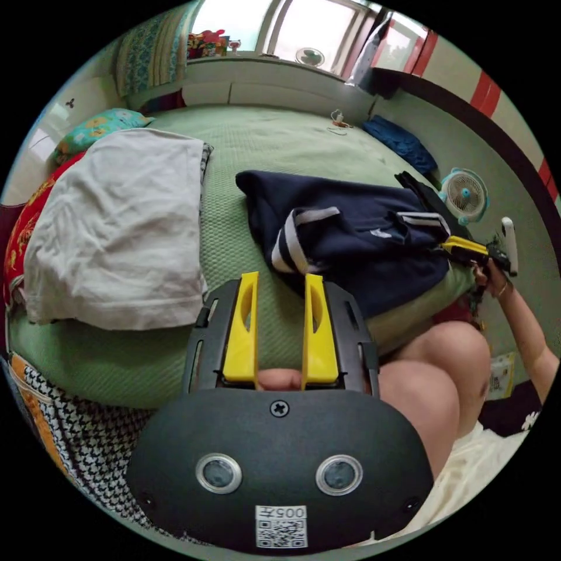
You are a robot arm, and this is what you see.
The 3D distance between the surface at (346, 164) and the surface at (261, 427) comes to 61 cm.
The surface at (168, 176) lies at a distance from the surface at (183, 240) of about 13 cm.
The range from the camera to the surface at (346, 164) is 42 cm.
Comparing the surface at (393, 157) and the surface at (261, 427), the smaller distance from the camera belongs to the surface at (261, 427).
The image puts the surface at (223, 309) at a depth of 9 cm.
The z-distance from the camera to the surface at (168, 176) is 18 cm.
